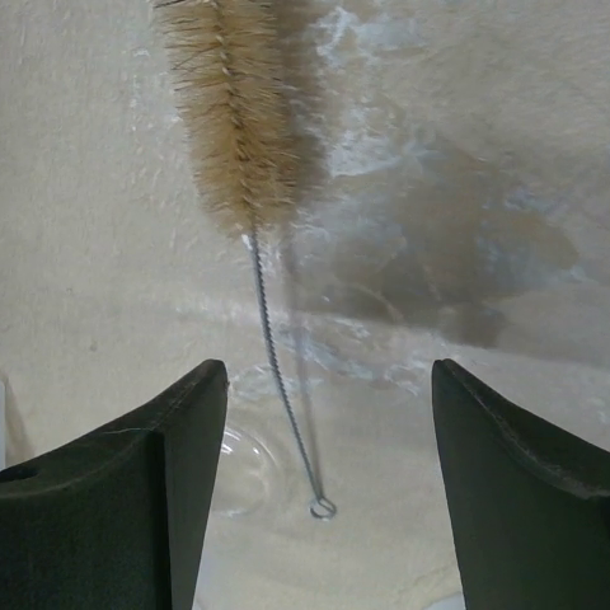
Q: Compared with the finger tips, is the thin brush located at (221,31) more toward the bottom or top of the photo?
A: The thin brush located at (221,31) is closer to the top edge than the finger tips.
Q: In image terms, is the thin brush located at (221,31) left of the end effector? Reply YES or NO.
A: YES
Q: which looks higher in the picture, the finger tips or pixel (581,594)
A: In the picture, the finger tips appear higher than pixel (581,594).
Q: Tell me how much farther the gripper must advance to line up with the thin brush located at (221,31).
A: About 6.3 centimeters, forward only.
